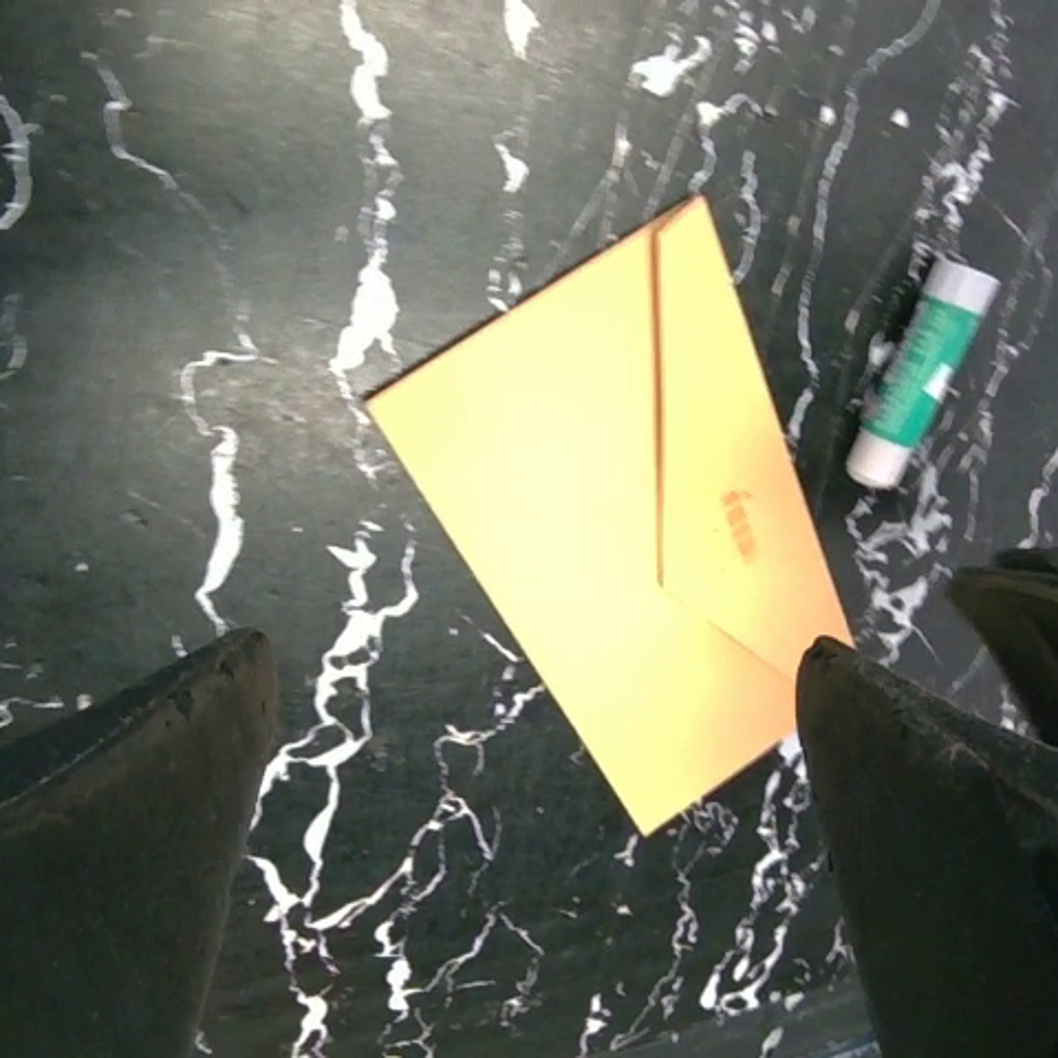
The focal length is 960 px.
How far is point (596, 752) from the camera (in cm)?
35.2
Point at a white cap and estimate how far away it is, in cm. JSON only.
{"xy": [878, 457], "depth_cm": 31.9}
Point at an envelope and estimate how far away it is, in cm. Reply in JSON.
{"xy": [580, 428], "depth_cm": 28.4}
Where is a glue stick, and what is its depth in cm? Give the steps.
Position in the image: (957, 296)
Edge pixels: (862, 483), (969, 268)
Size in the image = √((969 - 862)² + (483 - 268)²) = 240 px
True size ≈ 7.5 cm
Depth = focal length · true size / size in the image = 960 · 7.5 / 240 = 30.0 cm
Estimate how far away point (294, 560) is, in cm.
27.0
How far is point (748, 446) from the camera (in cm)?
31.2
